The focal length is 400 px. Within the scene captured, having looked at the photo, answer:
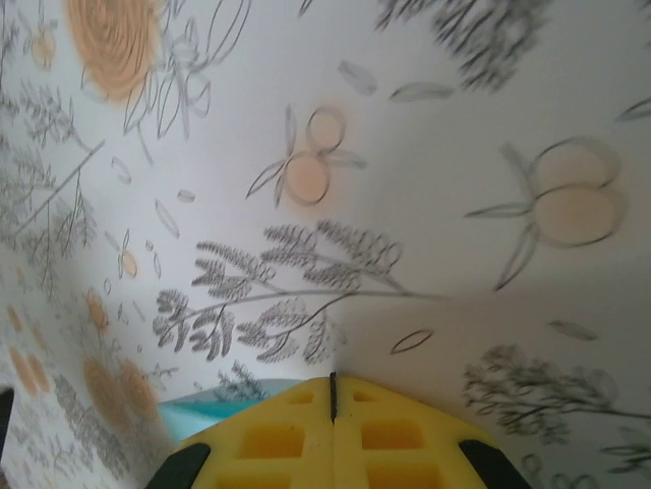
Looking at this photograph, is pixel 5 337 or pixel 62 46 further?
pixel 5 337

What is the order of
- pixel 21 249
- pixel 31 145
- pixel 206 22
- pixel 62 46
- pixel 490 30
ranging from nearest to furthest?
pixel 490 30 → pixel 206 22 → pixel 62 46 → pixel 31 145 → pixel 21 249

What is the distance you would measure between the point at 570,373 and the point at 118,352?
0.169m

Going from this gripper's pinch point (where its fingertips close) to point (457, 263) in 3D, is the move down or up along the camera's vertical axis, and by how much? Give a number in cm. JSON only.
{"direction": "up", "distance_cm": 3.2}

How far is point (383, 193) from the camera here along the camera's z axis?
0.237 feet

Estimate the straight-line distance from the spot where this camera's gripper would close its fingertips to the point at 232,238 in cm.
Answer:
4.6

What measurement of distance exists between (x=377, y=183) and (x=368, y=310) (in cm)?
2.6

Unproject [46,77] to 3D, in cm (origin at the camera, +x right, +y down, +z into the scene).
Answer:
(-9.8, -5.7, 13.6)

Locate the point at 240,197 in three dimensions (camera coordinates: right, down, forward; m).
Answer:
(-0.021, -0.011, 0.095)

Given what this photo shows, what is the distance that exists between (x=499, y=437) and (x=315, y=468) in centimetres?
3.8

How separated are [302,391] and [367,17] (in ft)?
0.231

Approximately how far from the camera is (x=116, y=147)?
0.122 meters

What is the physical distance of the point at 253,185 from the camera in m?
0.091

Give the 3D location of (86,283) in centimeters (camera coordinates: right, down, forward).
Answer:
(-10.3, 1.7, 16.7)

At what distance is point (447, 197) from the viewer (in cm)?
6.6

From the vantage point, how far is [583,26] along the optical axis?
4.9 centimetres

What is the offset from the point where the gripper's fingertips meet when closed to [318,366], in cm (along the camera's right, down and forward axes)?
(-0.4, -0.6, 0.3)

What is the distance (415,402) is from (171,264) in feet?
0.275

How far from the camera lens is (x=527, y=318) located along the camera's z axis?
64 mm

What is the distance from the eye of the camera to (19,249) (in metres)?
0.209

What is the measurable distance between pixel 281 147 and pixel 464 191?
39 millimetres

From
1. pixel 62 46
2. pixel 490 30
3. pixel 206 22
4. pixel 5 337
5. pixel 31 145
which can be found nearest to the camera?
pixel 490 30

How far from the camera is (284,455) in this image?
0.071m

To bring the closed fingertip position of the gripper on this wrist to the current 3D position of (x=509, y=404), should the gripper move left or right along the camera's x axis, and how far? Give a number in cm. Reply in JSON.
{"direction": "right", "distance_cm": 3.1}

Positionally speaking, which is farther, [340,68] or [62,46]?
[62,46]

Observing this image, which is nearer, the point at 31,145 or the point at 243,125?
the point at 243,125

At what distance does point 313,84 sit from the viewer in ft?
0.244
